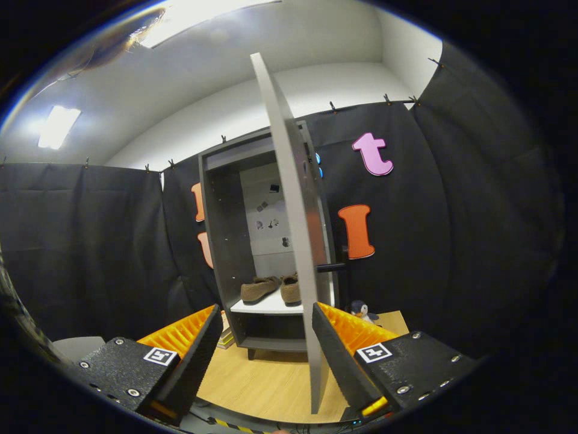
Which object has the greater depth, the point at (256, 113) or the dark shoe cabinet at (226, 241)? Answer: point at (256, 113)
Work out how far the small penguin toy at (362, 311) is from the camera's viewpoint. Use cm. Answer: 62.4
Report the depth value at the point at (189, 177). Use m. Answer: 1.224
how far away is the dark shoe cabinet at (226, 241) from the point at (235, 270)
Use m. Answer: 0.126
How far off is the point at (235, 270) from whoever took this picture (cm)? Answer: 66.4
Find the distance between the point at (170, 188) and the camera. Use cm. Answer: 126.2
